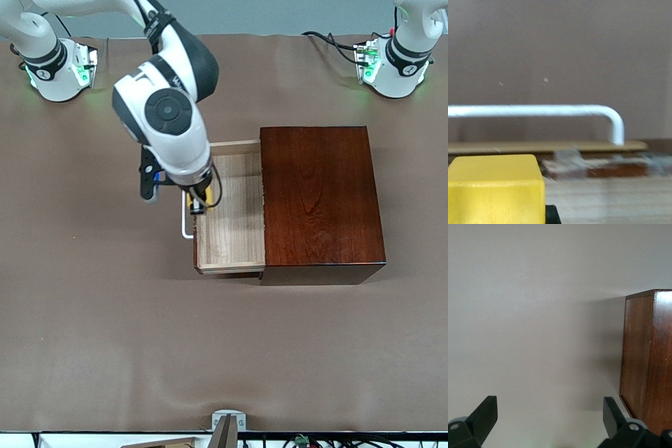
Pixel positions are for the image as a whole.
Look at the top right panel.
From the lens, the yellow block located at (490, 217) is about 131 millimeters away.
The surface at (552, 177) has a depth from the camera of 186 millimeters.
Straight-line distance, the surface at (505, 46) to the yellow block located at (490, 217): 249 millimeters.
